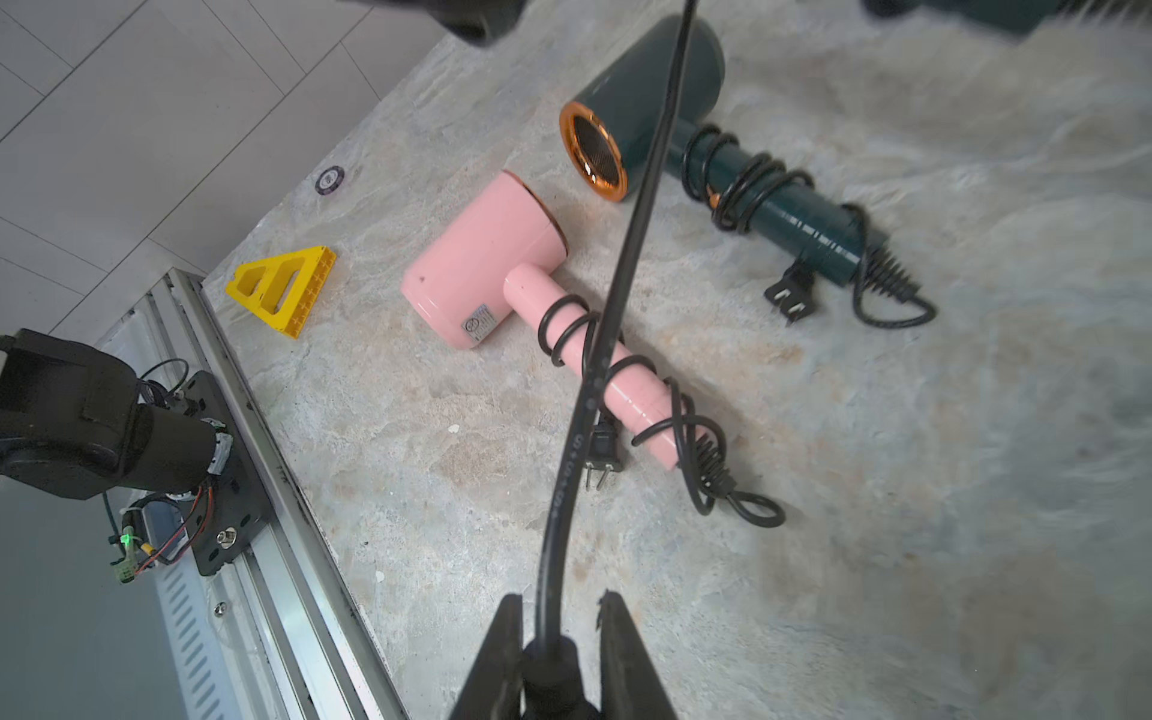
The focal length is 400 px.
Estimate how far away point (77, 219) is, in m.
0.465
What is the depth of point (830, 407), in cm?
24.0
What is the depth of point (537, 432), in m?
0.293
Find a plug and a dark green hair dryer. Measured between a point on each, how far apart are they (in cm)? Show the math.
Plug: pixel (789, 293), depth ≈ 25.2 cm
Dark green hair dryer: pixel (758, 196), depth ≈ 25.3 cm
Gap in the image plane ≈ 6.0 cm
Depth gap = 25.3 - 25.2 = 0.1 cm
Straight-line distance = sqrt(gap in the image plane^2 + depth gap^2) = sqrt(6.0^2 + 0.1^2) = 6.0 cm
